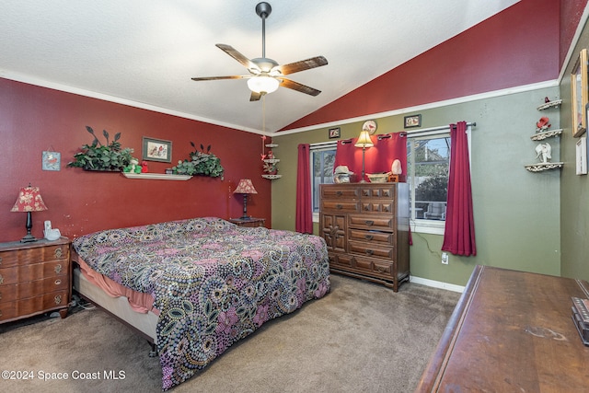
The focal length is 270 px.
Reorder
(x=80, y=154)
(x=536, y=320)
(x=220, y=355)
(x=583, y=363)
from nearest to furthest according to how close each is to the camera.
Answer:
(x=583, y=363) → (x=536, y=320) → (x=220, y=355) → (x=80, y=154)

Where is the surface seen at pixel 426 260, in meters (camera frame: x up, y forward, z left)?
(-0.85, 3.62, -1.76)

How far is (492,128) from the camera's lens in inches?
124

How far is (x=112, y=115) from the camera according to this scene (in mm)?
3414

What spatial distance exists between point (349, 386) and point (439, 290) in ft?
7.31

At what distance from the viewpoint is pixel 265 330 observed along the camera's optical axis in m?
2.44

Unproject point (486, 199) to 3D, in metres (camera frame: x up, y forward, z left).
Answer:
(-0.03, 3.19, -2.25)

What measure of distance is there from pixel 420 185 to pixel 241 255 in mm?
2690

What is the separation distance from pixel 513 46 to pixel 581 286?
2.95 metres

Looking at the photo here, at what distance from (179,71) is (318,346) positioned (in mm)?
3261

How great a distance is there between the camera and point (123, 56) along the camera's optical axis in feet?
9.19

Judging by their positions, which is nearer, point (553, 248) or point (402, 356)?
point (402, 356)

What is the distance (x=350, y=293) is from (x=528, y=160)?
245cm

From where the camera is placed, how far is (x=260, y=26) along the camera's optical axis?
2.71 meters

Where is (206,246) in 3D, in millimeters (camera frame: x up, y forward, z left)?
(-511, 2795, 904)

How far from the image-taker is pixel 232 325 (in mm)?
2117

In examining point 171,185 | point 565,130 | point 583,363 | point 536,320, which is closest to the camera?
point 583,363

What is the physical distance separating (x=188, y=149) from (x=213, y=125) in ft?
2.04

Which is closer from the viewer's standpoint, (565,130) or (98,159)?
(565,130)

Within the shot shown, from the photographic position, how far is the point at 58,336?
2355 mm

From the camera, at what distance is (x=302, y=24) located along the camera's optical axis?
277cm

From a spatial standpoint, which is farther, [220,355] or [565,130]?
[565,130]

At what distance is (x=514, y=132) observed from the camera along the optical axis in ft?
9.89
